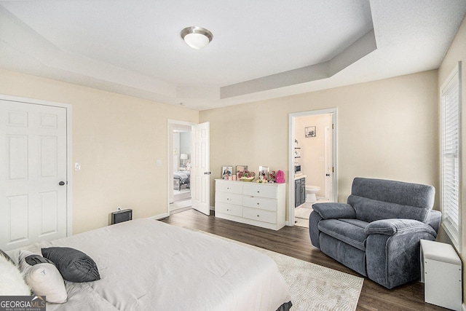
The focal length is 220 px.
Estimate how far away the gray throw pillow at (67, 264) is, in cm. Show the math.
Endpoints: (41, 248), (100, 278)
Actual span ≈ 41.9 cm
Span in the image = sqrt((100 - 41)^2 + (278 - 248)^2) = 66 px
Depth = focal length * actual span / span in the image = 220 * 41.9 / 66 = 139.7 cm
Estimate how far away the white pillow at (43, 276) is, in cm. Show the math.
Endpoints: (25, 250), (59, 303)
Actual span ≈ 33.0 cm
Span in the image = sqrt((59 - 25)^2 + (303 - 250)^2) = 63 px
Depth = focal length * actual span / span in the image = 220 * 33.0 / 63 = 115.2 cm
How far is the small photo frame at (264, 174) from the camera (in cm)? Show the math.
Endpoints: (263, 166), (263, 180)
Actual span ≈ 29.6 cm
Span in the image = 180 - 166 = 14 px
Depth = focal length * actual span / span in the image = 220 * 29.6 / 14 = 465.1 cm
